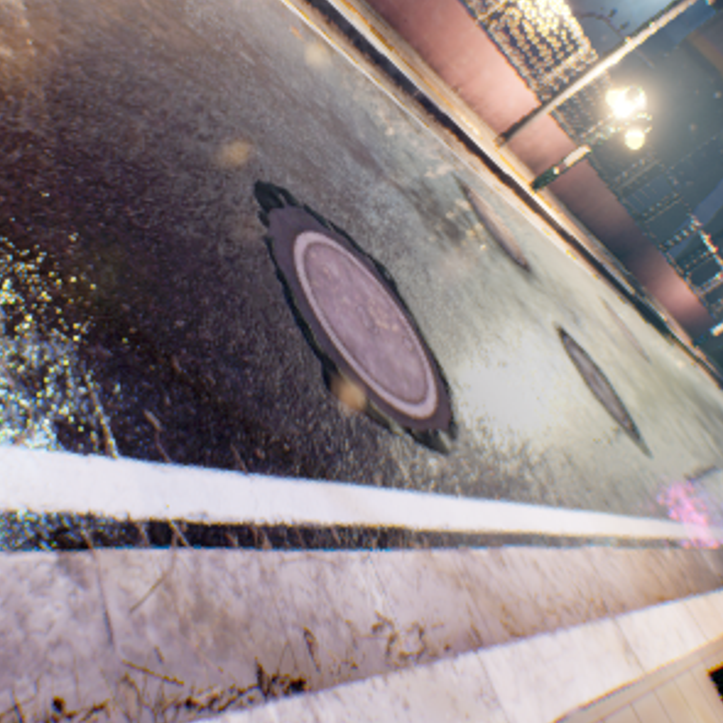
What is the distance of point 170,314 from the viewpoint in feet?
7.97

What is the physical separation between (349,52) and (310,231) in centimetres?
499

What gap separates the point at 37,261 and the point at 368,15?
29.8 feet

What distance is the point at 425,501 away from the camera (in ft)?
10.6

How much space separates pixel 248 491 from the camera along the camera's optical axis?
7.51 feet

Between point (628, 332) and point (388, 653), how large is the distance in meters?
12.8

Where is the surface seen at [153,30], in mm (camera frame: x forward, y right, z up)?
(3672, -1059, 1673)

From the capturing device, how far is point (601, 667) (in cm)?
312

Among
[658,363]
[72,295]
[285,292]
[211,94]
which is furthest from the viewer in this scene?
[658,363]

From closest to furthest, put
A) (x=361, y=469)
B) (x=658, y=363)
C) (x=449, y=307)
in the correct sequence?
1. (x=361, y=469)
2. (x=449, y=307)
3. (x=658, y=363)

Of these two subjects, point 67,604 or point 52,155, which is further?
point 52,155

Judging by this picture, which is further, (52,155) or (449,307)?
(449,307)

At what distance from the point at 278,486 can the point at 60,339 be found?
0.80 m

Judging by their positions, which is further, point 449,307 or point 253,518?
point 449,307

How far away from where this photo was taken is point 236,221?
3216 mm

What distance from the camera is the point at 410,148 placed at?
7.64 m

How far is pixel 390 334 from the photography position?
13.1ft

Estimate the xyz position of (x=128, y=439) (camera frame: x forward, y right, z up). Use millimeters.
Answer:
(1985, -577, -174)

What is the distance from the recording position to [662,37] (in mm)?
33874

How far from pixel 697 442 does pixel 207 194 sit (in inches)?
423

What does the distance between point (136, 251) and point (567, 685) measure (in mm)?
1945

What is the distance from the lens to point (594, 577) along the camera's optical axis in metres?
4.36

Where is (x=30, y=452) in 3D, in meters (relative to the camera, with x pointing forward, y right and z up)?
(1.71, -0.71, -0.18)
